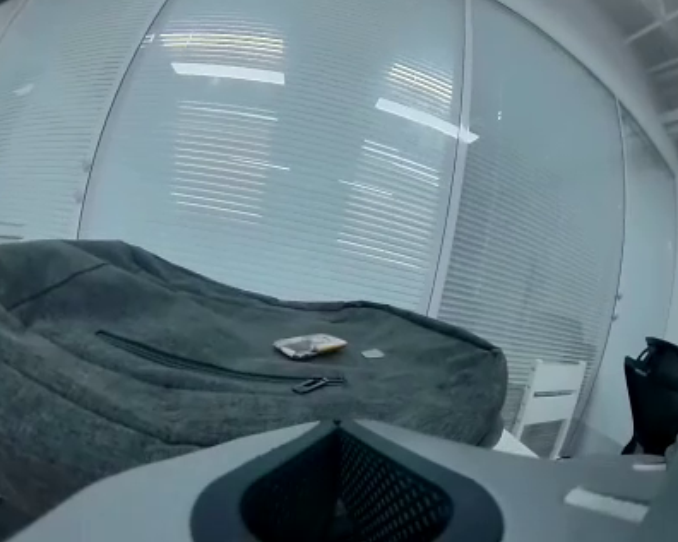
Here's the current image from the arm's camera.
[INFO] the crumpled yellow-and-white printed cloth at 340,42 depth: no crumpled yellow-and-white printed cloth in view
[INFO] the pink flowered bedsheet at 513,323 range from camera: no pink flowered bedsheet visible
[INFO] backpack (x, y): 201,359
